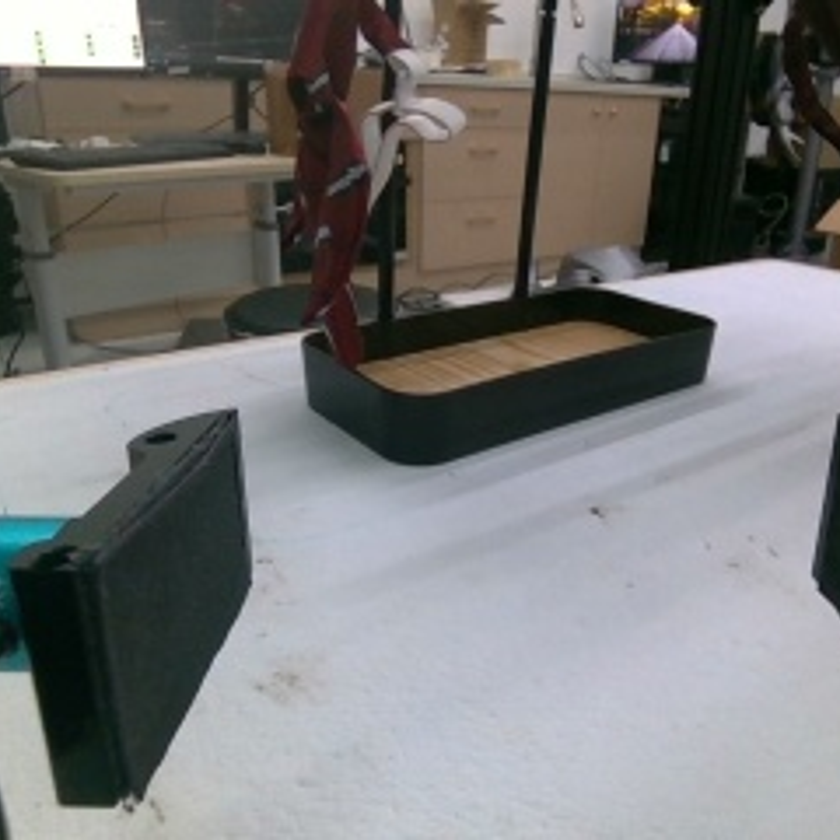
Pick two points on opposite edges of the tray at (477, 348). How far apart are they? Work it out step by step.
Real size ≈ 19.8 cm
Edge pixels: (313, 409), (713, 339)
Size in pixels = sqrt((713 - 313)^2 + (409 - 339)^2) = 406 px
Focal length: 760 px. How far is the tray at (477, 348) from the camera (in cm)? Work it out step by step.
Depth = focal length * real size / size in pixels = 760 * 19.8 / 406 = 37.1 cm
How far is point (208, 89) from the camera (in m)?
2.38
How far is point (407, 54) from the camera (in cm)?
27.4
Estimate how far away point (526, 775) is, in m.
0.16
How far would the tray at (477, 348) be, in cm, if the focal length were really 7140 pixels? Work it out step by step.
Depth = focal length * real size / size in pixels = 7140 * 19.8 / 406 = 348.2 cm
